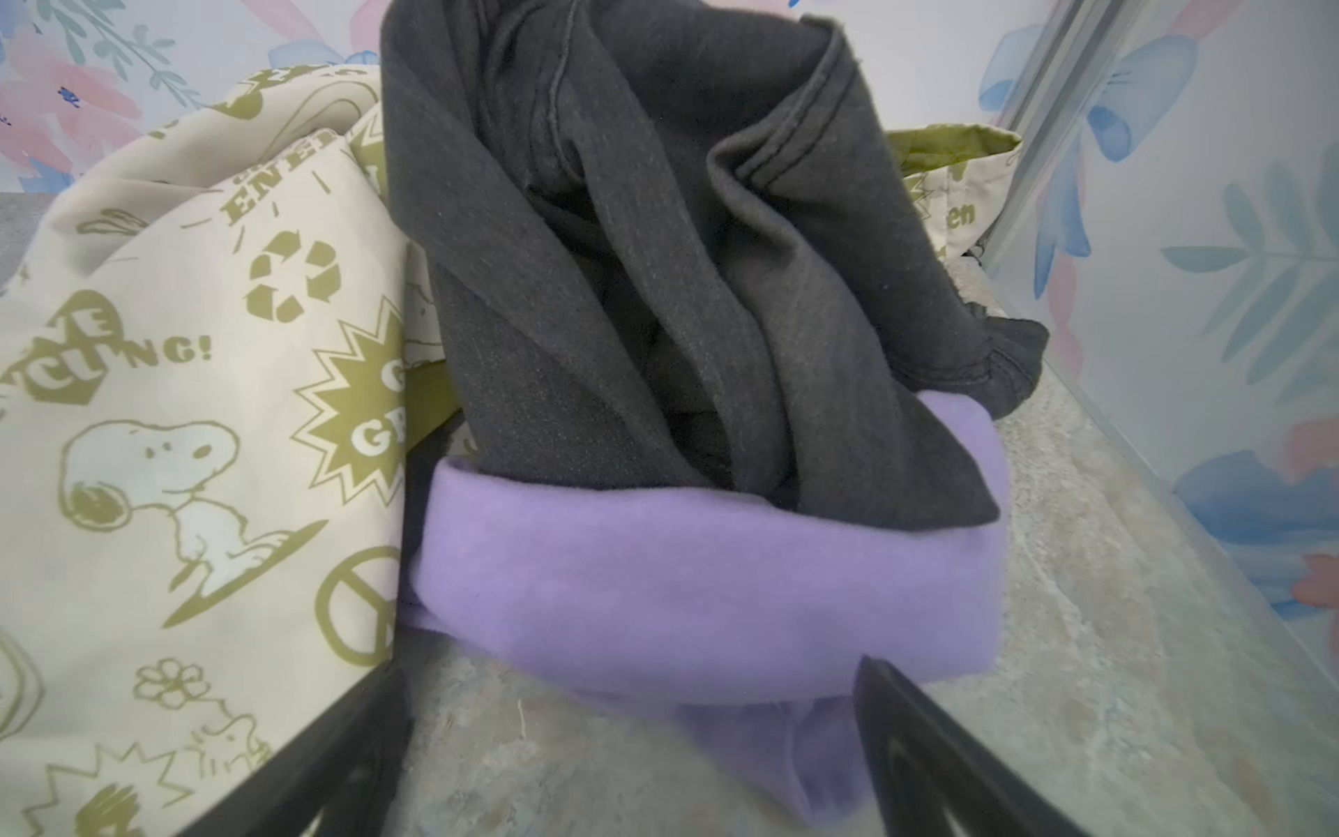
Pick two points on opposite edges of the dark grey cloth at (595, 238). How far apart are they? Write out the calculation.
Actual size ≈ 17.5 cm
Opposite edges: (392, 212), (950, 284)
Size in pixels = √((950 − 392)² + (284 − 212)²) = 563 px
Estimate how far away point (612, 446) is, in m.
0.14
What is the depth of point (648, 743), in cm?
15.2
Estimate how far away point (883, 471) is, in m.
0.12
